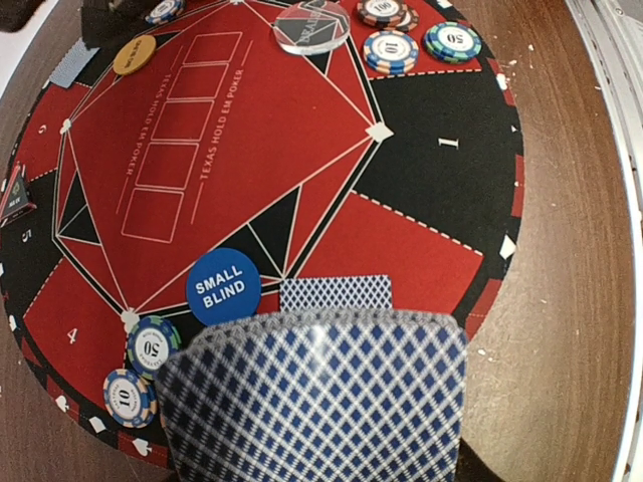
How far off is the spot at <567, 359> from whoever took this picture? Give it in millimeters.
170
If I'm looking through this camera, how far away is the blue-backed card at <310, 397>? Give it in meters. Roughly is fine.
0.06
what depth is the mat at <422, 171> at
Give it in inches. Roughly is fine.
8
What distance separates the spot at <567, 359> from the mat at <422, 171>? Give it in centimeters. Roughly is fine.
15
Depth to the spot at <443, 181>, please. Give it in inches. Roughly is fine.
8
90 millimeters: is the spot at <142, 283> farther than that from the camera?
yep
